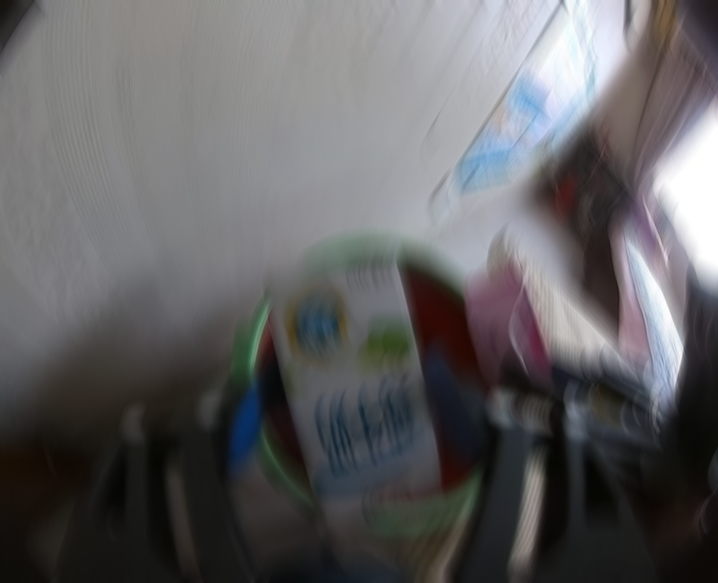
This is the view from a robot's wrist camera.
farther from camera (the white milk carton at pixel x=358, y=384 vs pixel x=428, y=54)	pixel x=428, y=54
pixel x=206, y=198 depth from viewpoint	21 cm
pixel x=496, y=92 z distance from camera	35 cm
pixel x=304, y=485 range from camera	14 cm
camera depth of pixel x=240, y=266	34 cm
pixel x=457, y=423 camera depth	8 cm
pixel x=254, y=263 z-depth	35 cm
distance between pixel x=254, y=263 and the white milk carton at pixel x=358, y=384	30 cm
